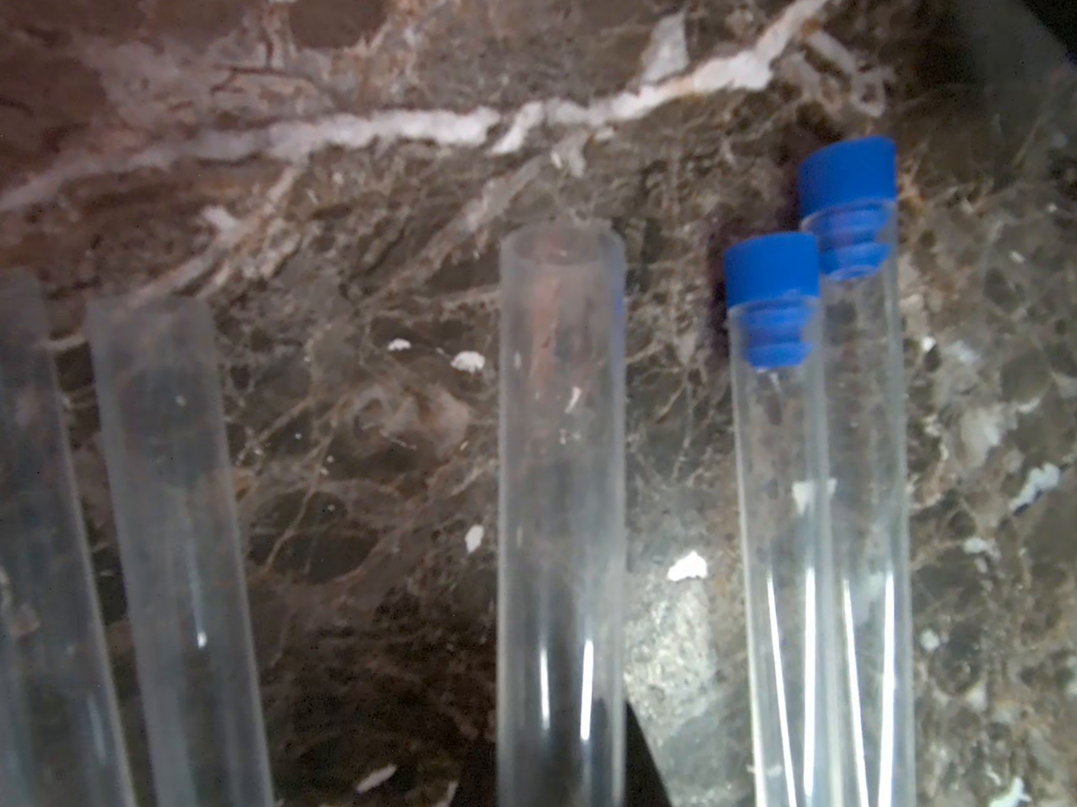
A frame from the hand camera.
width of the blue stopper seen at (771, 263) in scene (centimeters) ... 1.4
